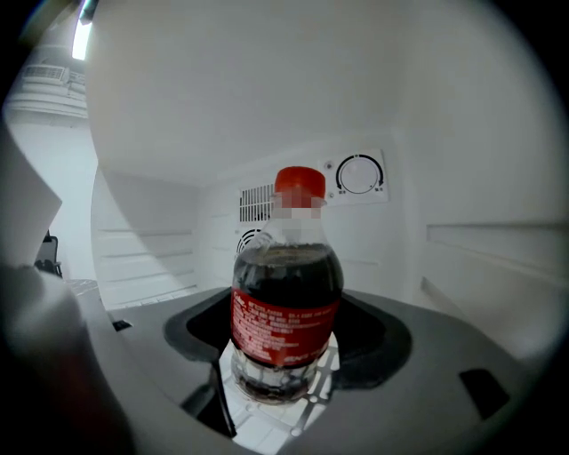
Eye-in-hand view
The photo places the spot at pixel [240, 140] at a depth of 5.1in.
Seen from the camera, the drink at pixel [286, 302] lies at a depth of 2.4in.
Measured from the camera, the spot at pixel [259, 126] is 4.3in away.
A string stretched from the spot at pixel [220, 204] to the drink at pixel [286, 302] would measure 8.0in.
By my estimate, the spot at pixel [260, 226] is 6.7in from the camera.
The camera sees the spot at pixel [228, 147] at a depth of 5.4in.
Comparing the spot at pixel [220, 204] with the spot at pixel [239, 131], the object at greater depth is the spot at pixel [220, 204].
